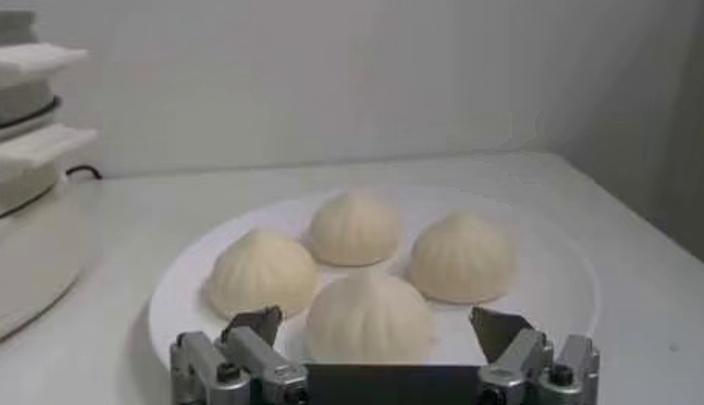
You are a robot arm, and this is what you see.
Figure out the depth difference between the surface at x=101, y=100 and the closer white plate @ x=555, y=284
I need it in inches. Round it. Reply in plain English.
The camera's distance to the surface at x=101, y=100 is greater than its distance to the white plate @ x=555, y=284 by 12 in.
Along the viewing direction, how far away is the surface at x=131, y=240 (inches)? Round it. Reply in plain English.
The depth of the surface at x=131, y=240 is 20 in.
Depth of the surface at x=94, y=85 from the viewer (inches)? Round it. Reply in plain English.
From the lens, the surface at x=94, y=85 is about 26 in away.
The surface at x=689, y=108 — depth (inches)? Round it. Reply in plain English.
From the viewpoint of this photo, the surface at x=689, y=108 is 27 in away.
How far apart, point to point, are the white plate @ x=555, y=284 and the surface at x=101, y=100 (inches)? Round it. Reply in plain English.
In the real scene, the white plate @ x=555, y=284 and the surface at x=101, y=100 are separated by 24 in, point to point.
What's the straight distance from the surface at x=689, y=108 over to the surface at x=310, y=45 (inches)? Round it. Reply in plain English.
The Euclidean distance from the surface at x=689, y=108 to the surface at x=310, y=45 measures 21 in.
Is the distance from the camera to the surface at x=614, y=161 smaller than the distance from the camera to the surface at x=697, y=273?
No
